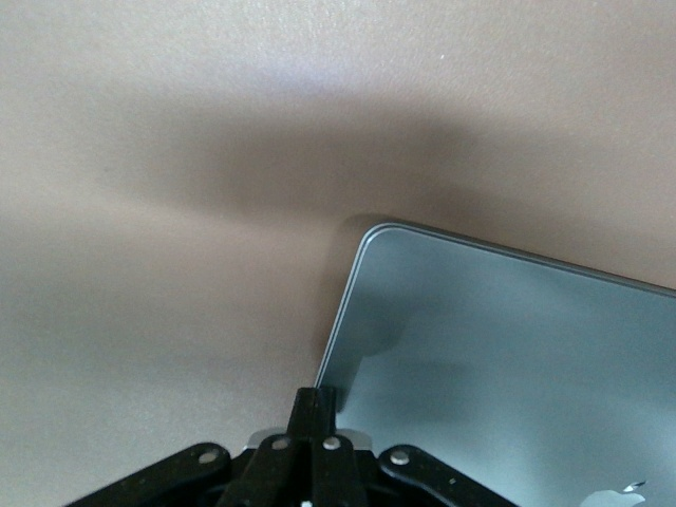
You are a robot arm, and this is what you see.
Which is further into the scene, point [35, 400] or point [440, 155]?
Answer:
point [35, 400]
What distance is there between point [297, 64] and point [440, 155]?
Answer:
5 centimetres
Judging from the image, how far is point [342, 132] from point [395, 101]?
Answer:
2 centimetres
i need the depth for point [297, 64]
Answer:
12 centimetres
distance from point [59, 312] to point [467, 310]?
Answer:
15 centimetres
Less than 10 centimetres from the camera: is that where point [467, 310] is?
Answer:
nope
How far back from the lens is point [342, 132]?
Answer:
12 centimetres
